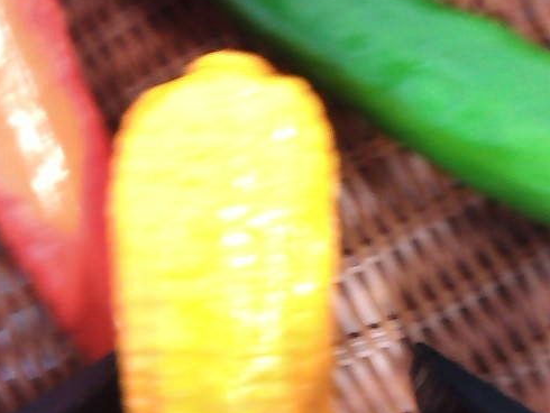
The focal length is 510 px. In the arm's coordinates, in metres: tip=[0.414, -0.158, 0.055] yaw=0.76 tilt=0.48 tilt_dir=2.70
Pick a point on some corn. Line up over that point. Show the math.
Corn: pixel (222, 202)
Going straight down, the gripper lands at: (276, 359)
Gap right in the picture ~ -0.004 m
Gap up in the picture ~ 0.034 m
Picture right, in the arm's axes = (cos(yaw), sin(yaw)) = (cos(0.76), sin(0.76)) = (0.725, 0.689)
Picture up, in the arm's axes = (-sin(yaw), cos(yaw)) = (-0.689, 0.725)
Move = gap right * picture right + gap up * picture up = -0.004 * (0.725, 0.689) + 0.034 * (-0.689, 0.725) = (-0.026, 0.022) m
New position = tip + move = (0.414, -0.158) + (-0.026, 0.022) = (0.388, -0.136) m
Distance to move = sqrt((-0.026)**2 + 0.022**2) = 0.034 m
Lined up before moving (within 0.02 m)? 0.034 >= 0.02, so no
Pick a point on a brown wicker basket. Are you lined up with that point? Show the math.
Brown wicker basket: pixel (519, 299)
Going straight down, the gripper lands at: (276, 359)
Gap right in the picture ~ 0.060 m
Gap up in the picture ~ 0.014 m
Picture right, in the arm's axes = (cos(yaw), sin(yaw)) = (cos(0.76), sin(0.76)) = (0.725, 0.689)
Picture up, in the arm's axes = (-sin(yaw), cos(yaw)) = (-0.689, 0.725)
Move = gap right * picture right + gap up * picture up = 0.060 * (0.725, 0.689) + 0.014 * (-0.689, 0.725) = (0.034, 0.051) m
New position = tip + move = (0.414, -0.158) + (0.034, 0.051) = (0.448, -0.107) m
Distance to move = sqrt(0.034**2 + 0.051**2) = 0.061 m
Lined up (within 0.02 m)? 0.061 >= 0.02, so no
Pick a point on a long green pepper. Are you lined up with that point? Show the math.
Long green pepper: pixel (522, 119)
Going straight down, the gripper lands at: (276, 359)
Gap right in the picture ~ 0.052 m
Gap up in the picture ~ 0.051 m
Picture right, in the arm's axes = (cos(yaw), sin(yaw)) = (cos(0.76), sin(0.76)) = (0.725, 0.689)
Picture up, in the arm's axes = (-sin(yaw), cos(yaw)) = (-0.689, 0.725)
Move = gap right * picture right + gap up * picture up = 0.052 * (0.725, 0.689) + 0.051 * (-0.689, 0.725) = (0.003, 0.073) m
New position = tip + move = (0.414, -0.158) + (0.003, 0.073) = (0.417, -0.085) m
Distance to move = sqrt(0.003**2 + 0.073**2) = 0.073 m
Lined up (within 0.02 m)? 0.073 >= 0.02, so no
